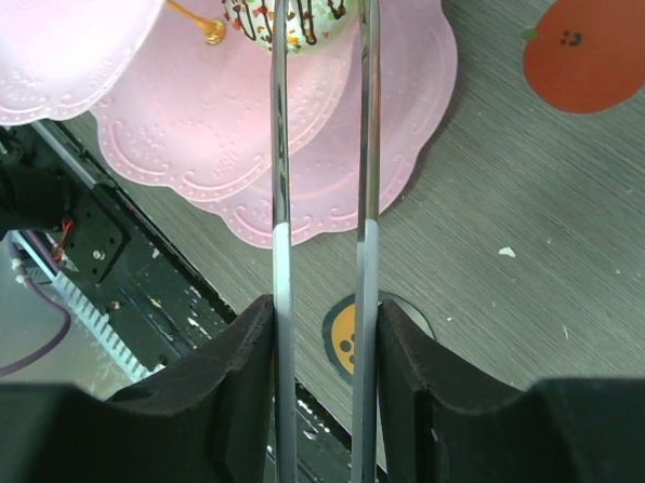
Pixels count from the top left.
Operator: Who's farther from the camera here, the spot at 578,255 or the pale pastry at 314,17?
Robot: the spot at 578,255
